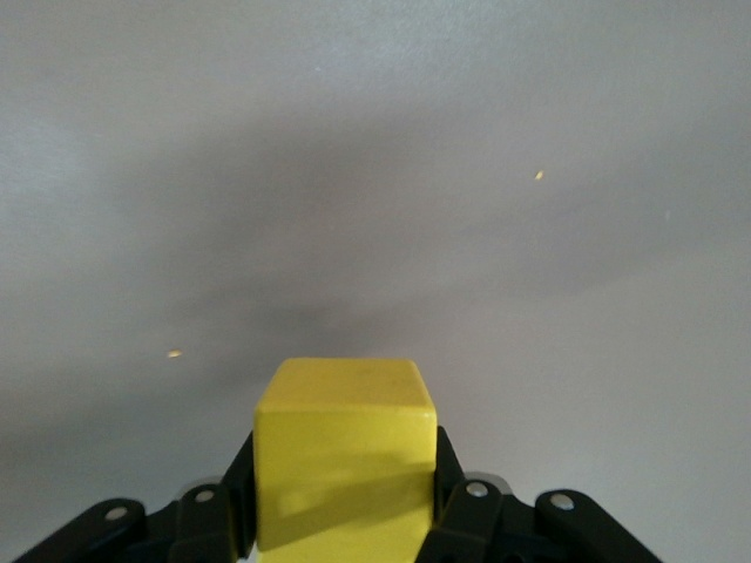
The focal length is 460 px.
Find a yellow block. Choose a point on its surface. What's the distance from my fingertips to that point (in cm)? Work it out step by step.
Where the fingertips would meet: at (348, 448), depth: about 16.4 cm
Yellow block: at (345, 428), depth: about 12.4 cm
Forward = object depth - fingertip depth = 12.4 - 16.4 = -4.0 cm
Right of the fingertips: about 0.2 cm
Down from the fingertips: about -2.0 cm
Distance = sqrt(forward^2 + right^2 + down^2) = sqrt((-4.0)^2 + 0.2^2 + (-2.0)^2) = 4.5 cm
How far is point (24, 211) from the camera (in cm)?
24.6
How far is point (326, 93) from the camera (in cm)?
22.7
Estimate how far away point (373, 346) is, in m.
0.288
